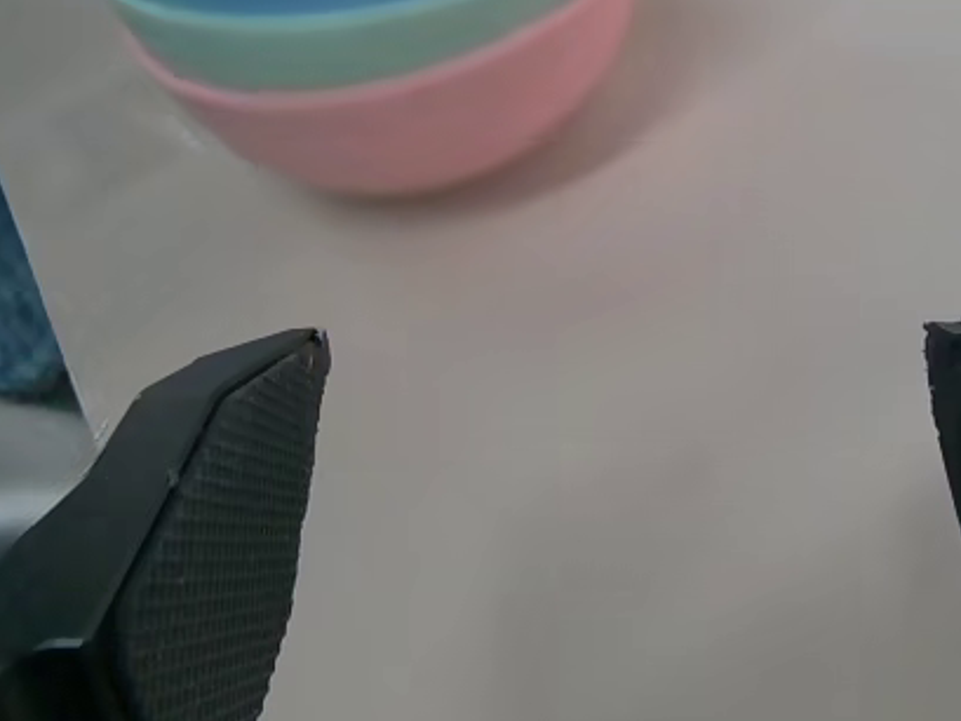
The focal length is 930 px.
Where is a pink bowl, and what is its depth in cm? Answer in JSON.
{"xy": [424, 116], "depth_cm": 21.7}
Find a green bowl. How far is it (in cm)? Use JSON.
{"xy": [372, 19], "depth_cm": 19.5}
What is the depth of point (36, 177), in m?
0.305
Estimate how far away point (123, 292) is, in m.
0.260
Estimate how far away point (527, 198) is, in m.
0.250
